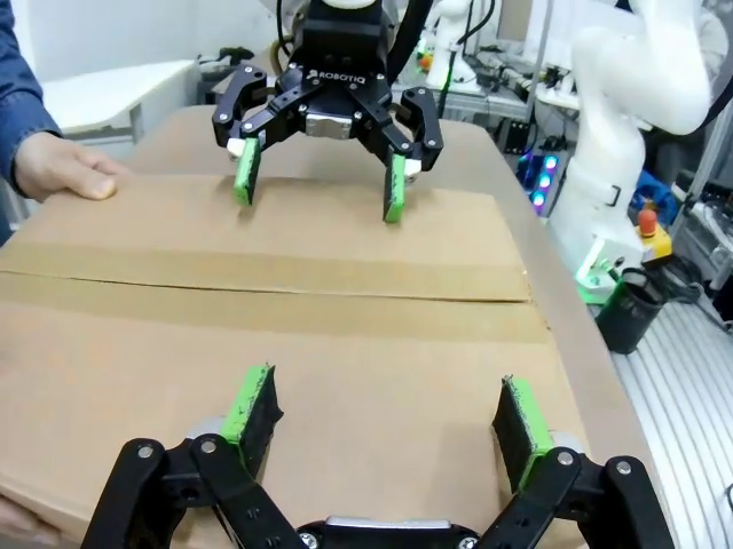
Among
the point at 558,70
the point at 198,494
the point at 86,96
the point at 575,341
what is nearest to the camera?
the point at 198,494

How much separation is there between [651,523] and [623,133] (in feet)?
1.930

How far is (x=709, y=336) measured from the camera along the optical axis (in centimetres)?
55.6

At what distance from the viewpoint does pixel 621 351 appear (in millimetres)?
518

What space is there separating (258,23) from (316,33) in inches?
112.94

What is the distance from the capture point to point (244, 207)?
0.254m

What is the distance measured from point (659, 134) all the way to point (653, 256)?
4.937 ft

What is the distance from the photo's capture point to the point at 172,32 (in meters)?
2.061

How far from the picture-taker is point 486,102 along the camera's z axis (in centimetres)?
143.9

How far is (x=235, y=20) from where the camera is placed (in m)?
2.405

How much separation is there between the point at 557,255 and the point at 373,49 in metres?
0.307

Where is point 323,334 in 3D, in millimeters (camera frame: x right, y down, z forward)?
(-19, 24, 182)

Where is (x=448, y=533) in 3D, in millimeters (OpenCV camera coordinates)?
(18, 55, 77)

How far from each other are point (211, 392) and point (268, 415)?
0.108ft

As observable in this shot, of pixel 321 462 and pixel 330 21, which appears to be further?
pixel 330 21

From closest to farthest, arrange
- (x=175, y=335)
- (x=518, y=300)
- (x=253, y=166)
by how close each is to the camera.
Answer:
(x=175, y=335), (x=518, y=300), (x=253, y=166)

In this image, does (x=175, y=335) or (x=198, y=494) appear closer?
(x=198, y=494)

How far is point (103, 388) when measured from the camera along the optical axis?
0.145 m

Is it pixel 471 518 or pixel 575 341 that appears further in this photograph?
pixel 575 341

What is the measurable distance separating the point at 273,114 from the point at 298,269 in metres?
0.105

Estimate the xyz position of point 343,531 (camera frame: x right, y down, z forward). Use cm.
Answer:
(-0.5, 5.4, 7.8)

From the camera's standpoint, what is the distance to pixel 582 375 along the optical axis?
0.310 m

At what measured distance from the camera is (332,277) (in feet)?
0.691
